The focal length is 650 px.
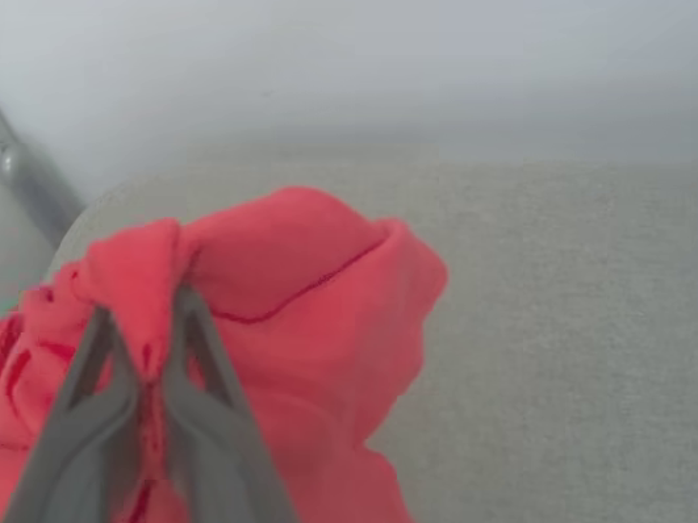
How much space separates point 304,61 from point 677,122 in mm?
300

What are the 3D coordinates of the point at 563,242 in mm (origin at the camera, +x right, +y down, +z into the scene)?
(124, -11, 425)

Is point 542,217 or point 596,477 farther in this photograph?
point 542,217

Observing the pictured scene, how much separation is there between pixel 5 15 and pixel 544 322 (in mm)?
505

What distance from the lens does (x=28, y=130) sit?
66.5 centimetres

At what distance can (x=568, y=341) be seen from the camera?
38.6 cm

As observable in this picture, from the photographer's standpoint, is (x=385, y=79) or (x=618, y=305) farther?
(x=385, y=79)

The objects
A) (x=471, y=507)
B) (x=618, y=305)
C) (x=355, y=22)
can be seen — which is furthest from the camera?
(x=355, y=22)

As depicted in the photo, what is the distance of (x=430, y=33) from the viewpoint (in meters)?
0.521

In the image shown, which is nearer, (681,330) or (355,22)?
(681,330)

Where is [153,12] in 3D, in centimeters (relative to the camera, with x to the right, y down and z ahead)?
(-16.2, -21.1, 51.7)

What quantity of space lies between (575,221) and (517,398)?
12.9 centimetres

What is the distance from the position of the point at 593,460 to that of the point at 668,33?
31.9cm

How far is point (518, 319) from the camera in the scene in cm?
39.3

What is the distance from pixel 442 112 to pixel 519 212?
0.594ft

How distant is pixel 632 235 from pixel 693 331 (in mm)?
67

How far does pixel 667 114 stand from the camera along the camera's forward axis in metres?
0.574

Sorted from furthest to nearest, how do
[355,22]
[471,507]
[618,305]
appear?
[355,22] → [618,305] → [471,507]

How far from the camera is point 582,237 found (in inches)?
16.85

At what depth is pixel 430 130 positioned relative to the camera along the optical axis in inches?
24.05

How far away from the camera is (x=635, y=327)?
39.1 cm

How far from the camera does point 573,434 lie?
1.169ft

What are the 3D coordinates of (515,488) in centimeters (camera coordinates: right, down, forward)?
(7.9, 11.1, 34.1)
